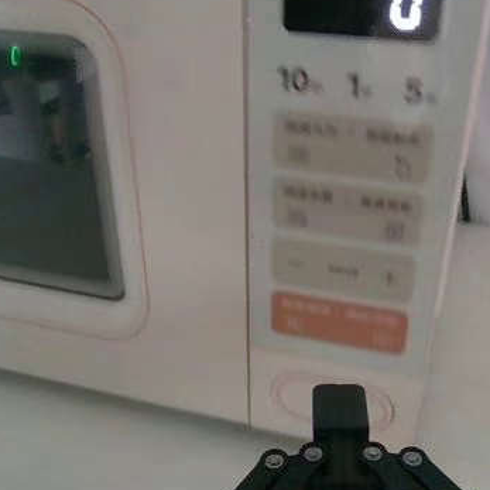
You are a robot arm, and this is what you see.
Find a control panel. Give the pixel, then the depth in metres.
(346, 170), 0.208 meters
